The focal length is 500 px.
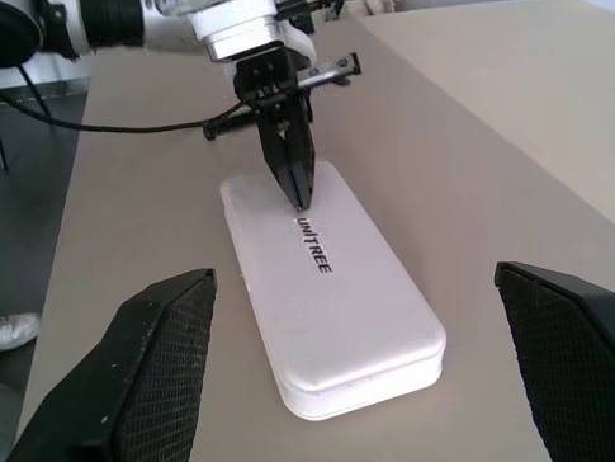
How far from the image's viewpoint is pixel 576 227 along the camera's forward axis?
0.336 metres

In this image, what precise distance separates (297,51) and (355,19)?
0.446 m

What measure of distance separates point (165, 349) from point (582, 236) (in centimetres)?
32.7

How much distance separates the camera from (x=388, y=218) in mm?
346

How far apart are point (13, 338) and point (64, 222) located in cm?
94.7

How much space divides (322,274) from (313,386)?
72mm

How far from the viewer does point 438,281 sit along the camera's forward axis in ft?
0.979

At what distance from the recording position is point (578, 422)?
0.071 m

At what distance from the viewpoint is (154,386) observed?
6.8 centimetres

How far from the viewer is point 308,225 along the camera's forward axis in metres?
0.310

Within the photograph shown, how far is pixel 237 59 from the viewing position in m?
0.308

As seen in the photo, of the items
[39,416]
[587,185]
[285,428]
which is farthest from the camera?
[587,185]

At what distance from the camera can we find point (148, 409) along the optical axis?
66 millimetres

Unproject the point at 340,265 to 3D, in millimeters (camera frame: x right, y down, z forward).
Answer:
(19, 20, 282)

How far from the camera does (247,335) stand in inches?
10.95

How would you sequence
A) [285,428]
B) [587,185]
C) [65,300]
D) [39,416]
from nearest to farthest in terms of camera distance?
[39,416] → [285,428] → [65,300] → [587,185]

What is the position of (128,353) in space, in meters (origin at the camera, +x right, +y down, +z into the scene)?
(-0.024, 0.017, 0.067)

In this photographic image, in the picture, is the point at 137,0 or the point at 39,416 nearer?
the point at 39,416

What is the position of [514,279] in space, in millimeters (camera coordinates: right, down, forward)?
(40, 10, 96)

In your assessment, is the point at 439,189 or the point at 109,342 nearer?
the point at 109,342

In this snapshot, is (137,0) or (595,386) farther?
(137,0)

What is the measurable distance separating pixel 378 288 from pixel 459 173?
166 mm

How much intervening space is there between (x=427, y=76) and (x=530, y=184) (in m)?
0.213
